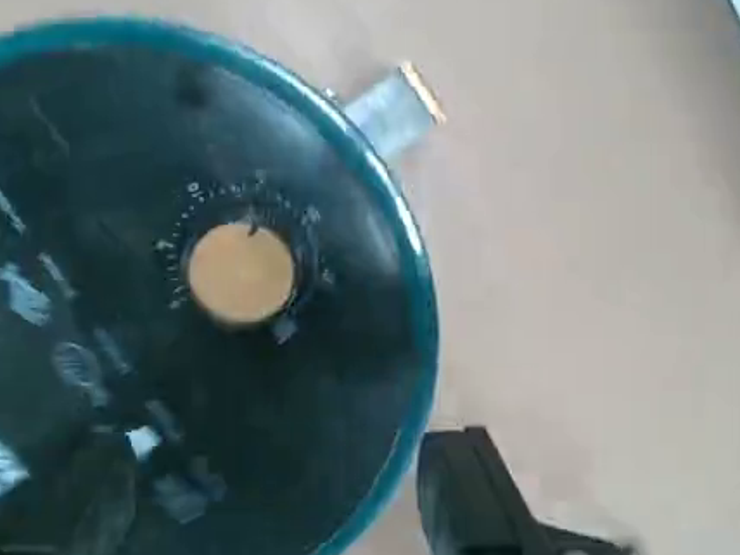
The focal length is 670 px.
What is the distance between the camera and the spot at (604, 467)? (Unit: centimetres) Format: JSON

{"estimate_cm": 52.7}

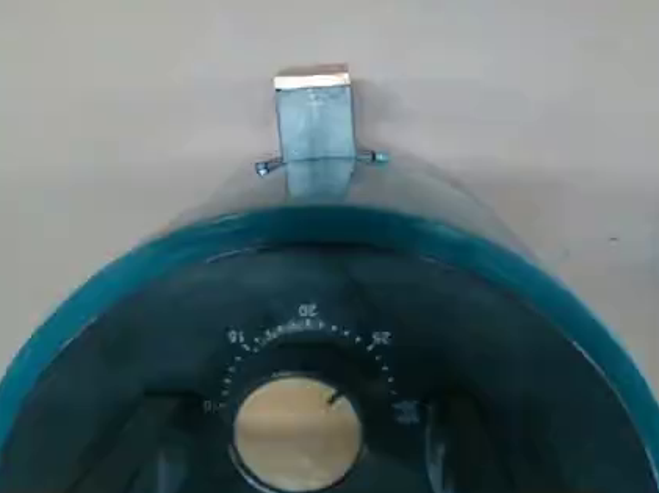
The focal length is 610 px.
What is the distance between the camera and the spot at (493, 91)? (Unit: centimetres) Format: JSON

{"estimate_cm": 39.6}

